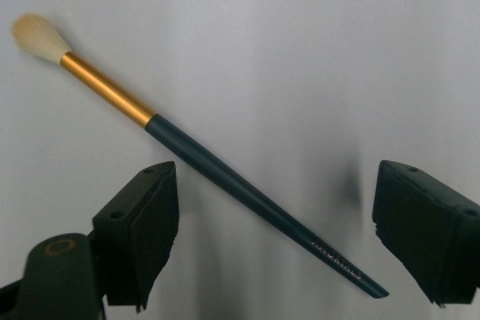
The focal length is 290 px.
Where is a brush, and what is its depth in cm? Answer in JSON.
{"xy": [39, 40], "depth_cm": 9.6}
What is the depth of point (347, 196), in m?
0.112
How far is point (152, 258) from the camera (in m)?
0.070
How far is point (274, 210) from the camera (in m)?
0.106
